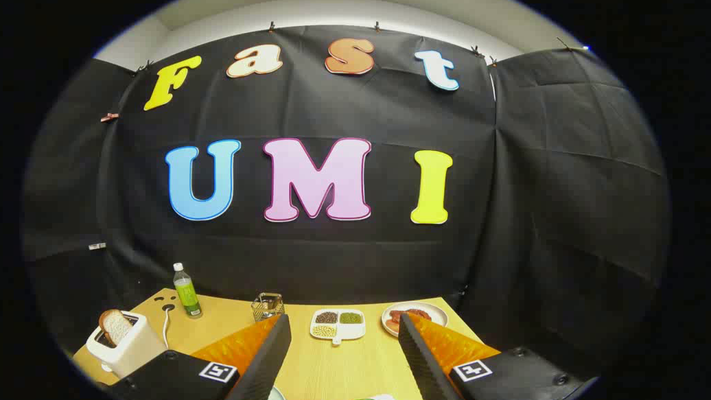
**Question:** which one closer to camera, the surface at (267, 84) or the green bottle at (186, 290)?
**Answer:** The green bottle at (186, 290).

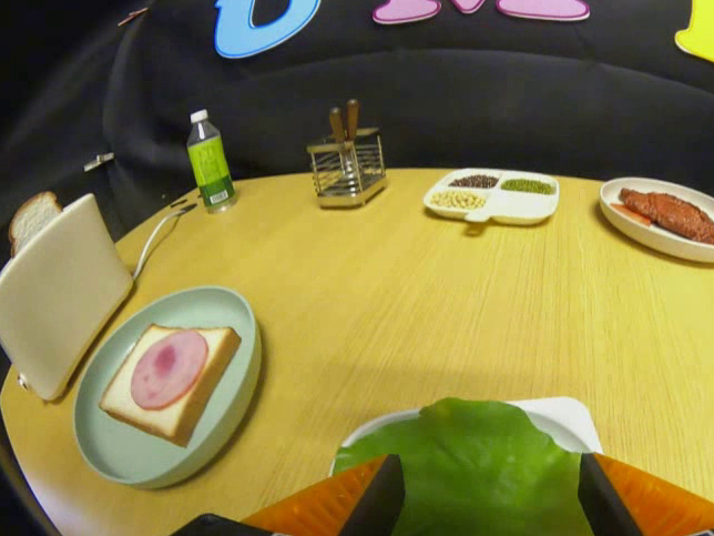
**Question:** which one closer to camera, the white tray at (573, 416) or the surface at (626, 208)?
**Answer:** The white tray at (573, 416).

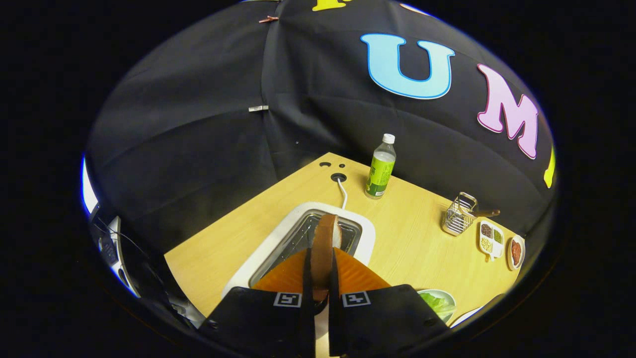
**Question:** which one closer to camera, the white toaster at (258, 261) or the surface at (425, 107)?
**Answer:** The white toaster at (258, 261).

